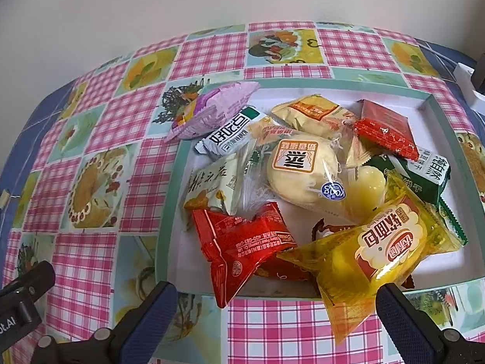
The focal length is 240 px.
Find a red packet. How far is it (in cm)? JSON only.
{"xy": [243, 246], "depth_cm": 14.1}
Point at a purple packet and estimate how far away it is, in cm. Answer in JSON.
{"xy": [212, 110], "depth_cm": 17.9}
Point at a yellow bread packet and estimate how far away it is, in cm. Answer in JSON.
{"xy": [383, 250], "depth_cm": 11.3}
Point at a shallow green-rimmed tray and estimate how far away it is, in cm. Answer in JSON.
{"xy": [462, 156], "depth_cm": 18.9}
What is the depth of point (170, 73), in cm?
30.8
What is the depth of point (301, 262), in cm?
13.4
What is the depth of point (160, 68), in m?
0.317
